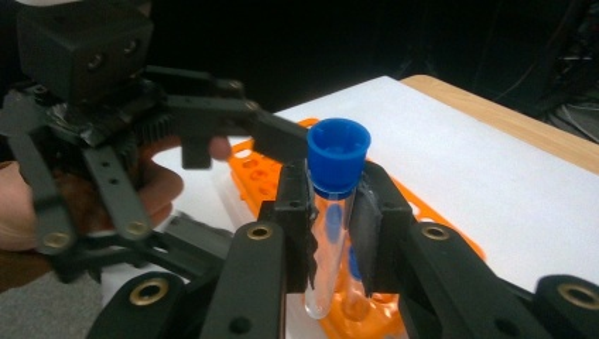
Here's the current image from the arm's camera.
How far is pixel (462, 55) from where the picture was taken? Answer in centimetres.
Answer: 134.2 cm
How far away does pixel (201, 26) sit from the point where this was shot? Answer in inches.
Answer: 35.4 in
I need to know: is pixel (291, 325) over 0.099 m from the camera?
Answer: yes
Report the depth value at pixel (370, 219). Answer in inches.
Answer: 3.0 in
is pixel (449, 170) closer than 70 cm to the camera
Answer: yes
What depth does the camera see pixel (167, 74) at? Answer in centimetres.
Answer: 18.2 cm
